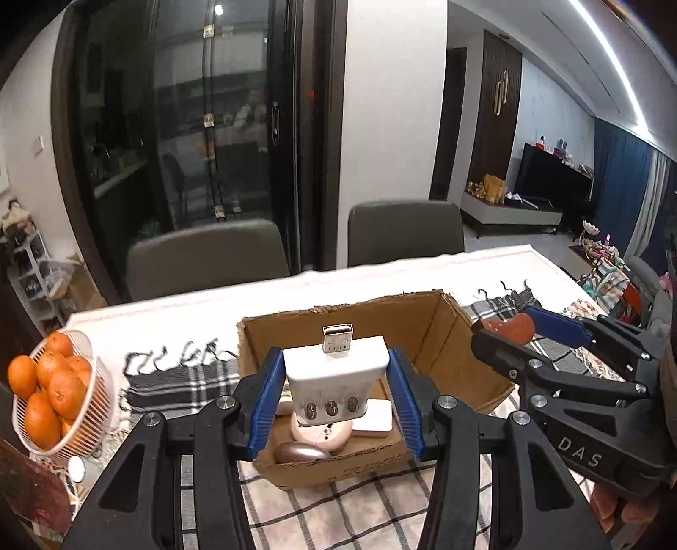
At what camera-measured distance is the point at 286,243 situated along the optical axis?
5.126 ft

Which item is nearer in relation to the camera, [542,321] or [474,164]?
[542,321]

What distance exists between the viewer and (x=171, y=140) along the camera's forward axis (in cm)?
95.1

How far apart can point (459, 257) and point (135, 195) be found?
7.112 ft

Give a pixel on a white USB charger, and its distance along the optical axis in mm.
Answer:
(336, 380), 108 mm

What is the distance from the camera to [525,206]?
2368 mm

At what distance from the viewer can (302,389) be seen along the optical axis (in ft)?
0.358

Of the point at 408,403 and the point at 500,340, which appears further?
the point at 500,340

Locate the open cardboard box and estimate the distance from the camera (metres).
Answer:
[448, 334], 0.291 metres

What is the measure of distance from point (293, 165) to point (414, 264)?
0.979 m

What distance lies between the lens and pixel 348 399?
0.388 feet

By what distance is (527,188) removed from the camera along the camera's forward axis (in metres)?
2.478

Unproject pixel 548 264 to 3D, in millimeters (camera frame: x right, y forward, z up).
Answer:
(733, 671, 81)

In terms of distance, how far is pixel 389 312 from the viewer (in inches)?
11.42

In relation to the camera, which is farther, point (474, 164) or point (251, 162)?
point (474, 164)

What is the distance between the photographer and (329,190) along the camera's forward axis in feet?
4.269

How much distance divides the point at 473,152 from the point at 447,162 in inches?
17.66

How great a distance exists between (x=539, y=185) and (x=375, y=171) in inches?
111.39

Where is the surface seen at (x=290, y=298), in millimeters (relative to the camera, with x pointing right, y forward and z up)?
(-88, 499, -22)

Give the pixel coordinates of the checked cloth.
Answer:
(338, 516)
